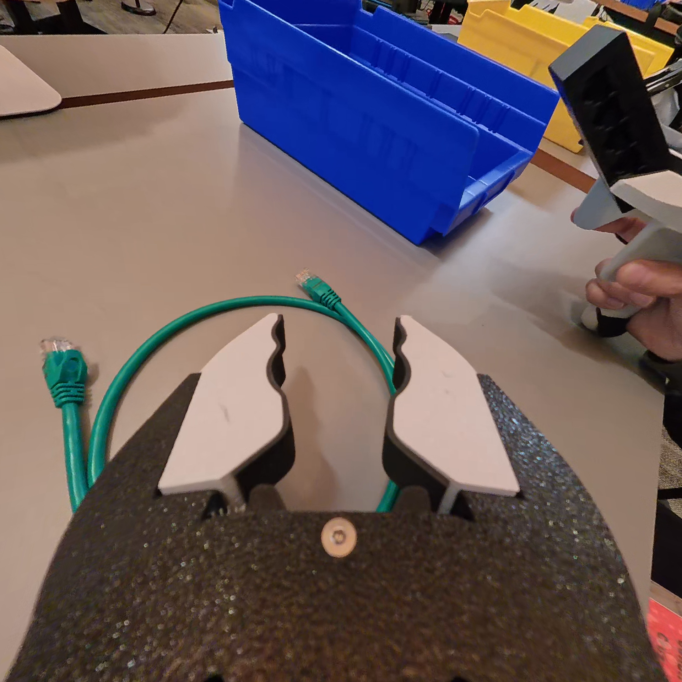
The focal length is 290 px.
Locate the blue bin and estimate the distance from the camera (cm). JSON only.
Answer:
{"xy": [369, 140], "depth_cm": 24.1}

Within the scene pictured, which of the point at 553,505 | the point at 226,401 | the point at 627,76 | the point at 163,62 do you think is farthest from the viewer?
the point at 163,62

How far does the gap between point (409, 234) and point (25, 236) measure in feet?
0.959

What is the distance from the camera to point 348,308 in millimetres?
219

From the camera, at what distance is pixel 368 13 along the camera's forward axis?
35.9 cm

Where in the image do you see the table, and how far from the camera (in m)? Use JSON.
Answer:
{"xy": [147, 206], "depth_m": 0.232}

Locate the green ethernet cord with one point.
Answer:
[206, 313]

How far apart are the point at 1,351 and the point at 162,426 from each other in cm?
15.9

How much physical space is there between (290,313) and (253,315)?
0.084 ft

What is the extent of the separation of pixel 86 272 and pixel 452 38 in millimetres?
1110

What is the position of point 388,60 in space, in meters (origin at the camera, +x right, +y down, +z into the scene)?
(0.061, -0.360, 0.367)

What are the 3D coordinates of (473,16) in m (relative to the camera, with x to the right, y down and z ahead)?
(0.206, -0.505, 0.446)

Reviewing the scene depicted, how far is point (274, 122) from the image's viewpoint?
0.986 ft

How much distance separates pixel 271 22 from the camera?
0.764 feet

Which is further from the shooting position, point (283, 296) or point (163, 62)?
point (163, 62)

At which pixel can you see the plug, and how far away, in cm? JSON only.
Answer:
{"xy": [313, 287], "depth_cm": 20.5}

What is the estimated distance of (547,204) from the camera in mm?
386

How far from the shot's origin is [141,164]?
25.7 cm

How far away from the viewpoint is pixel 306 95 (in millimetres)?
255

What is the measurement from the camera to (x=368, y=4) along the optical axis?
55.0 centimetres

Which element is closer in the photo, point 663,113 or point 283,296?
point 283,296
